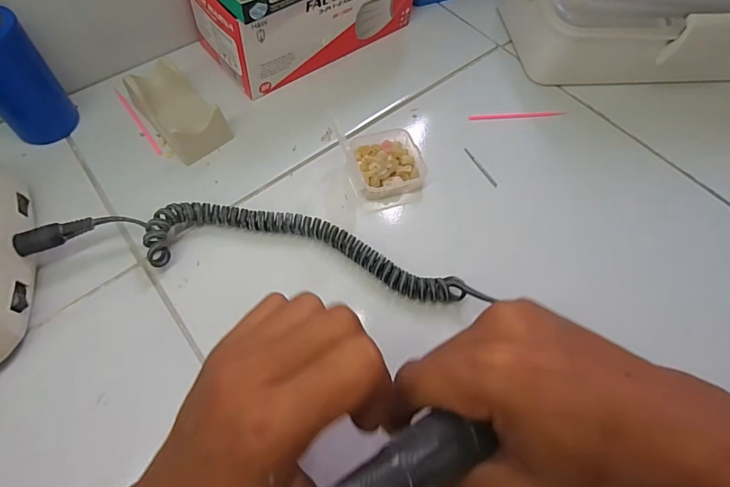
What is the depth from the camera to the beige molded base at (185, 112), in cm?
37.1
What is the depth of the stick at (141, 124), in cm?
38.1
